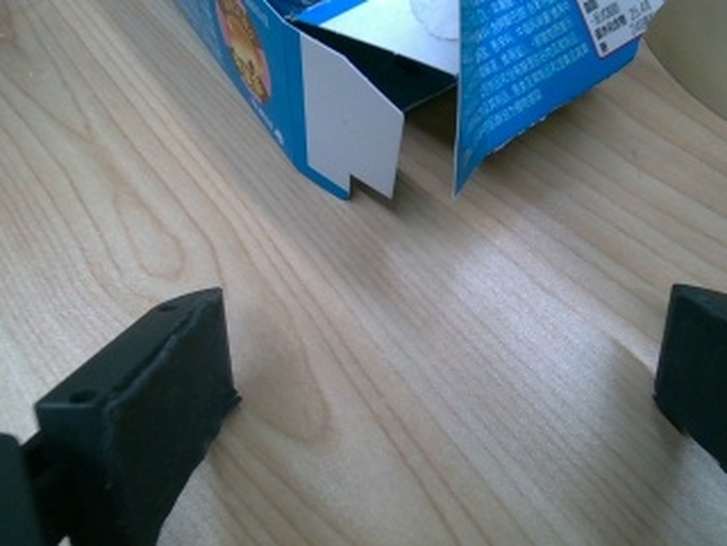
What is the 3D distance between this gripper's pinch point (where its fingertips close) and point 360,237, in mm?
24

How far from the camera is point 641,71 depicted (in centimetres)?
13.7

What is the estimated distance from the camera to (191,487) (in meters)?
0.093

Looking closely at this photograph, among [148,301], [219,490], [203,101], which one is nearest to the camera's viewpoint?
[219,490]

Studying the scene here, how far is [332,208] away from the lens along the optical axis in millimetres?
121

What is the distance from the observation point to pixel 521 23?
0.323 ft

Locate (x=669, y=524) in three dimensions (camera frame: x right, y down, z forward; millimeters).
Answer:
(54, 45, 83)

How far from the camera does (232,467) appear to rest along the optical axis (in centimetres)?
9.4

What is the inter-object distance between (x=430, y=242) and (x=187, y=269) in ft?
0.184

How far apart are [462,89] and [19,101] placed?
0.128 meters

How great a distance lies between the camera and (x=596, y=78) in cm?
10.7

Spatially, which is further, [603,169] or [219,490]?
[603,169]

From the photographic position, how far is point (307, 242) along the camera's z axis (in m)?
0.117

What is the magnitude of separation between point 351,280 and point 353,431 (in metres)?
0.033

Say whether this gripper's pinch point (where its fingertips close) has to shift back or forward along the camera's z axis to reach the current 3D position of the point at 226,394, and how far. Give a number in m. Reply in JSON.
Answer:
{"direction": "back", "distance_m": 0.019}

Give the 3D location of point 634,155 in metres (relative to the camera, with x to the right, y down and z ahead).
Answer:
(0.071, -0.030, 0.123)

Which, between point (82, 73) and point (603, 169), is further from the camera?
point (82, 73)

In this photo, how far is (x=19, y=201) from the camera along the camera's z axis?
5.06 inches

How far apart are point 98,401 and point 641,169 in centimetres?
12.6

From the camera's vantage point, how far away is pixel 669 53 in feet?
0.450

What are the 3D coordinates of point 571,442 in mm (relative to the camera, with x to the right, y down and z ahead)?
(40, 32, 91)

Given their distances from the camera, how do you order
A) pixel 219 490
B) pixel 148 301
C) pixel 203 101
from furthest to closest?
pixel 203 101 → pixel 148 301 → pixel 219 490

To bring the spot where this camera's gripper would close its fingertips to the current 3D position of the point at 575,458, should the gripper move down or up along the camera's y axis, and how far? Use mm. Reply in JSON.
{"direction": "down", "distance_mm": 28}

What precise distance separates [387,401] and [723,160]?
106 millimetres

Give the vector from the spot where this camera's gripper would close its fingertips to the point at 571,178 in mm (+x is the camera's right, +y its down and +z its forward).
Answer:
(35, -30, 9)

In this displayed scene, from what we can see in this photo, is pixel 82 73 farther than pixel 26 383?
Yes

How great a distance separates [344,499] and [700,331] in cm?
6.7
